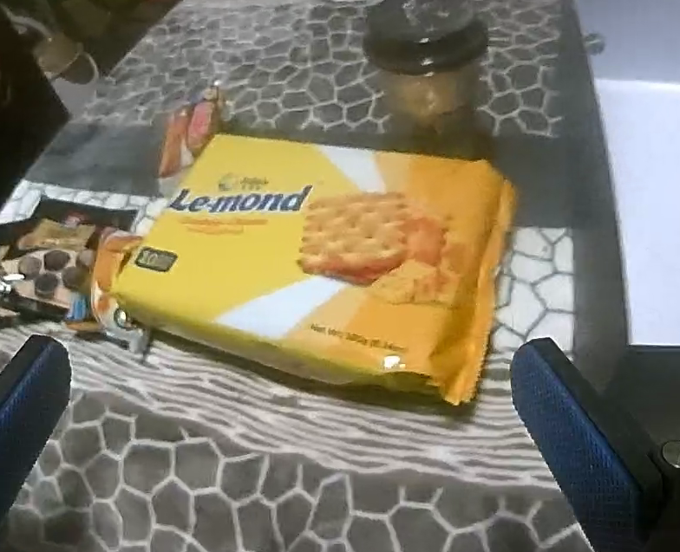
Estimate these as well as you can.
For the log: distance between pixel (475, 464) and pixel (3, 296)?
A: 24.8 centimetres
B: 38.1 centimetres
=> B
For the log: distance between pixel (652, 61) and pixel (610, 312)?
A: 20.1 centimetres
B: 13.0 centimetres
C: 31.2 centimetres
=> C
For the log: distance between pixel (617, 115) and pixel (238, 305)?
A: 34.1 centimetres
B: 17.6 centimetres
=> A
